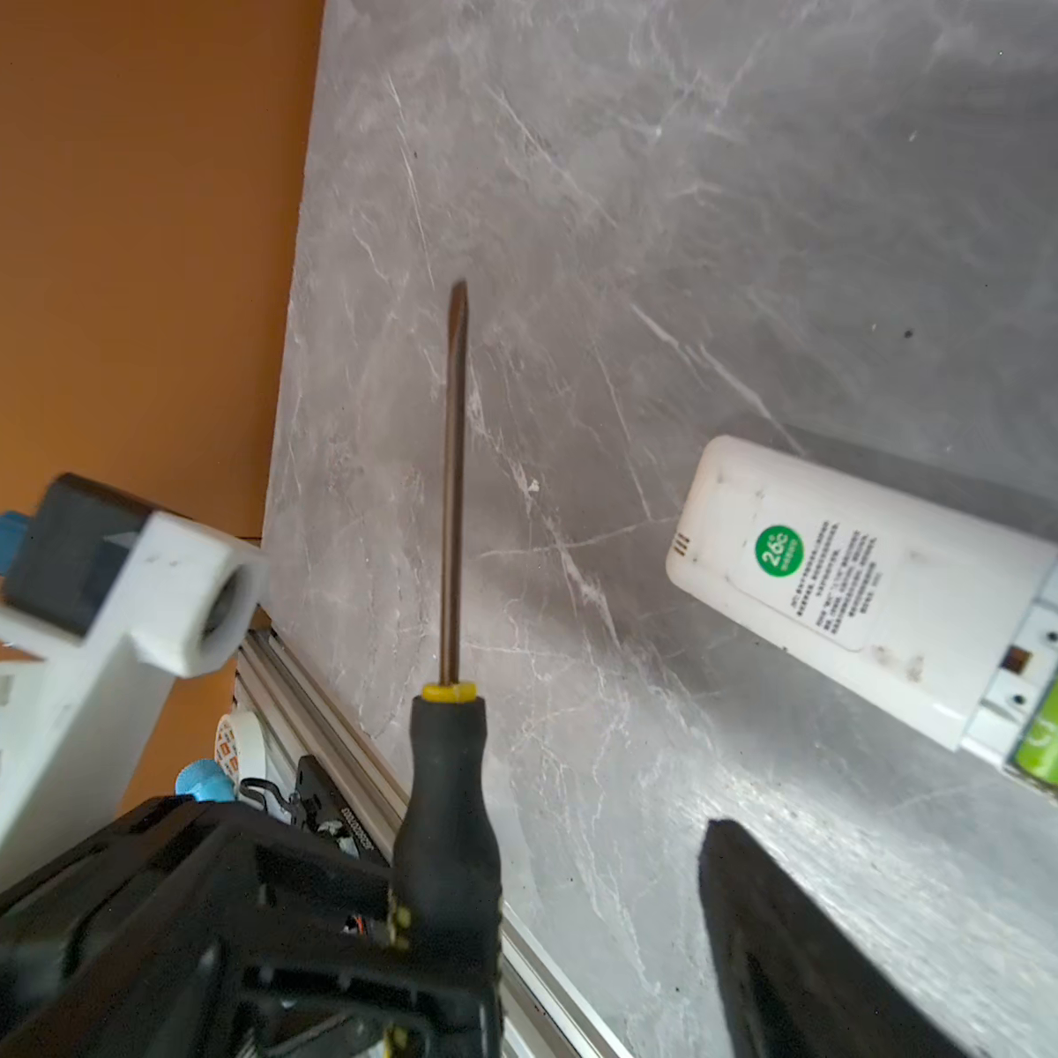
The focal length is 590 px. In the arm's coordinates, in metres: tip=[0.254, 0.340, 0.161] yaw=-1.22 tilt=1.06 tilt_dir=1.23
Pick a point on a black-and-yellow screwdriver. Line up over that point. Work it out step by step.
Black-and-yellow screwdriver: pixel (445, 861)
Going straight down, the gripper lands at: (854, 724)
Offset right in the image: about -0.031 m
Offset up in the image: about -0.016 m
Image right, in the arm's axes = (cos(yaw), sin(yaw)) = (cos(-1.22), sin(-1.22)) = (0.344, -0.939)
Image up, in the arm's axes = (-sin(yaw), cos(yaw)) = (0.939, 0.344)
Move = offset right * image right + offset up * image up = -0.031 * (0.344, -0.939) + (-0.016) * (0.939, 0.344) = (-0.026, 0.024) m
Target = tip + move = (0.254, 0.340) + (-0.026, 0.024) = (0.228, 0.364) m
Length of the move = sqrt((-0.026)^2 + 0.024^2) = 0.035 m
Lined up before moving (within 0.02 m)? 0.035 >= 0.02, so no
